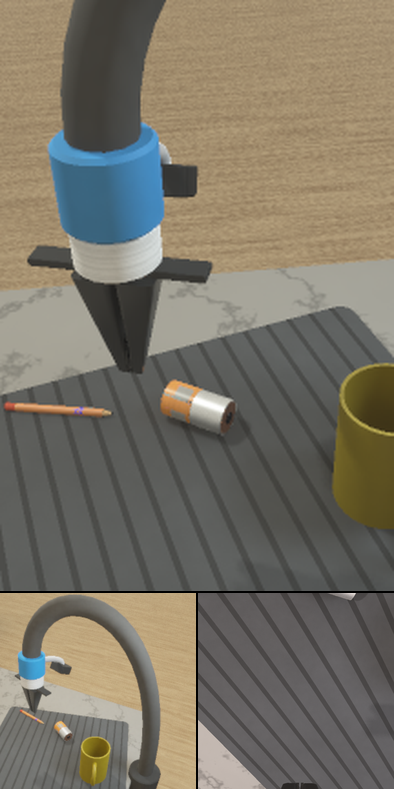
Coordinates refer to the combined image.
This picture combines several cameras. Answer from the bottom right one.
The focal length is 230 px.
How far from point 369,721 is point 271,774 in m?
0.15

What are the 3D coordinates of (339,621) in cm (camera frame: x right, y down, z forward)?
(4.3, -6.9, 22.6)

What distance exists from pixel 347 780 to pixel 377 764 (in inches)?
1.89

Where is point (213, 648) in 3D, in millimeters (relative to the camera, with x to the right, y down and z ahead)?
(-86, -44, 243)

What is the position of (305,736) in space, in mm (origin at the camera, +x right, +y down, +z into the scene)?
(13, 58, 290)

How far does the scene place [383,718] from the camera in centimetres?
27.5

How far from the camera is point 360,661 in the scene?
244mm

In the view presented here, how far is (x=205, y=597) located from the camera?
0.726ft

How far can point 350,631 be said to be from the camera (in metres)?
0.23

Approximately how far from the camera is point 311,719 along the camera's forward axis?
27.9cm

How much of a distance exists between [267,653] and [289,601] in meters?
0.06

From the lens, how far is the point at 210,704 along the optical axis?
0.27m

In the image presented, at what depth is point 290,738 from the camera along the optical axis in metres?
0.29

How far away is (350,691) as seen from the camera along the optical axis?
0.852 ft

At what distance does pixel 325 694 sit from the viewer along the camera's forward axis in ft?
0.86
